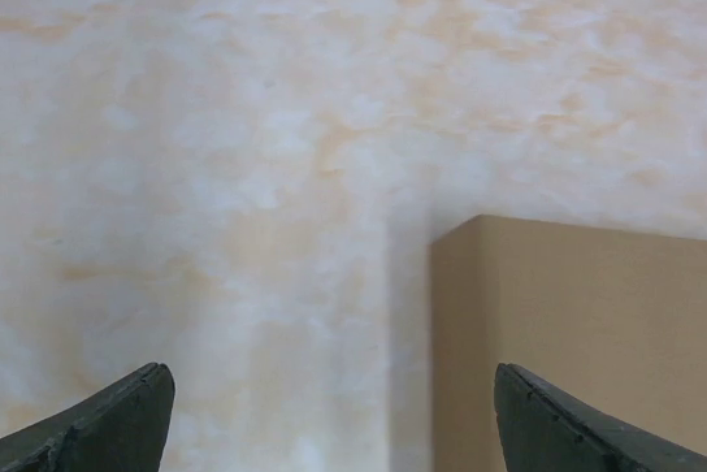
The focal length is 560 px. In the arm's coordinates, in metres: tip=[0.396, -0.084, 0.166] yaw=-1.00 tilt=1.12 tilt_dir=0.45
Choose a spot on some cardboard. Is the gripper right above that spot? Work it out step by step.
Cardboard: pixel (702, 336)
Where the gripper would land: (258, 409)
Offset right in the image ≈ 0.222 m
Offset up in the image ≈ 0.039 m
Image right, in the arm's axes = (cos(yaw), sin(yaw)) = (cos(-1.00), sin(-1.00)) = (0.540, -0.841)
Image up, in the arm's axes = (-sin(yaw), cos(yaw)) = (0.841, 0.540)
Move = offset right × image right + offset up × image up = 0.222 × (0.540, -0.841) + 0.039 × (0.841, 0.540) = (0.153, -0.166) m
New position = tip + move = (0.396, -0.084) + (0.153, -0.166) = (0.549, -0.250) m
Distance to move = √(0.153² + (-0.166)²) = 0.226 m
Lined up (within 0.02 m)? 0.226 ≥ 0.02, so no
